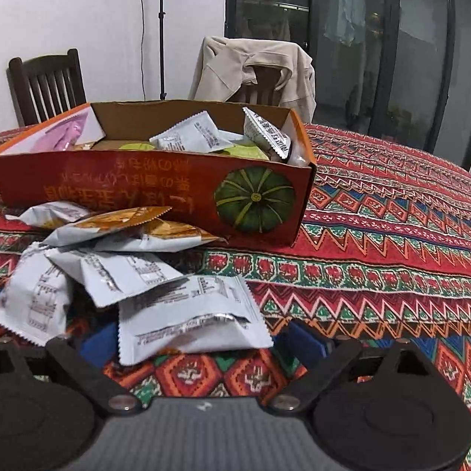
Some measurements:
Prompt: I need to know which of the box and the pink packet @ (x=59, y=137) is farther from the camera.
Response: the pink packet

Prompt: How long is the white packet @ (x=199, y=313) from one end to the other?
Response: ~8.2 cm

